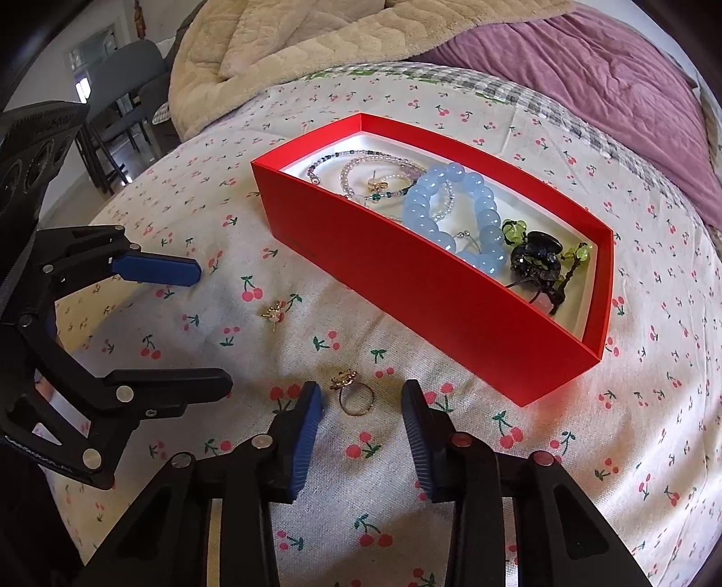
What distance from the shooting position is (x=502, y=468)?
0.067 meters

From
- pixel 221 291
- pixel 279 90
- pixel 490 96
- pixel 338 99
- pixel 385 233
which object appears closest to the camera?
pixel 385 233

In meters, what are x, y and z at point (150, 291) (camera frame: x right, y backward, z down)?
(-0.144, -0.148, -0.018)

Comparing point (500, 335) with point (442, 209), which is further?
point (442, 209)

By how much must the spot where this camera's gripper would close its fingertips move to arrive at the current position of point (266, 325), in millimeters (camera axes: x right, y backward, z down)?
(-51, -8, -32)

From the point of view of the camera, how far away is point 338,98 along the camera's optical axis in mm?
293

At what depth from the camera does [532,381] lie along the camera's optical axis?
0.306ft

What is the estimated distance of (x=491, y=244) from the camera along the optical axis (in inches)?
4.32

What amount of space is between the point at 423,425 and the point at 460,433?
0.013 meters

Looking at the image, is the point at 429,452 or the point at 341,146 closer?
the point at 429,452

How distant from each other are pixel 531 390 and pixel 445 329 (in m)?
0.046

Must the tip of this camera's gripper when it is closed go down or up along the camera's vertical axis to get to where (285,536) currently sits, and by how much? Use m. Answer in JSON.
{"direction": "down", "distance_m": 0.055}

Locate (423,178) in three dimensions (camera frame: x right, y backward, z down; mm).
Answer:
(32, -132, -74)

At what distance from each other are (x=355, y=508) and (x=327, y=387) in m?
0.055

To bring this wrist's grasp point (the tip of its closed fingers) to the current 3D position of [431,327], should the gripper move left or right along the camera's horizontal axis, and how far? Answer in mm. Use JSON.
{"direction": "right", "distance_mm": 29}

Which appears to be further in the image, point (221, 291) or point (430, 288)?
point (221, 291)

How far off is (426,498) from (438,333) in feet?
0.234

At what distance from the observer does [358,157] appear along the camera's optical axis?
0.153 meters

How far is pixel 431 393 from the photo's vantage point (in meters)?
0.117

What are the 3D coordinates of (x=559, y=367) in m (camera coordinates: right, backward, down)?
(0.069, -0.078, 0.018)

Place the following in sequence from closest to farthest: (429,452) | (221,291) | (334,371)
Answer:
1. (429,452)
2. (334,371)
3. (221,291)

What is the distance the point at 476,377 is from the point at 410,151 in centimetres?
13.6

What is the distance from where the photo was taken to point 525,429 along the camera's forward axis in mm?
103

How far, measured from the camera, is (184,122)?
0.425m

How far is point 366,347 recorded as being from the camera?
12.9 centimetres

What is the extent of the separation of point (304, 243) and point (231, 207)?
3.15 inches

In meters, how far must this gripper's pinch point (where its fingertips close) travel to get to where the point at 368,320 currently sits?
0.036
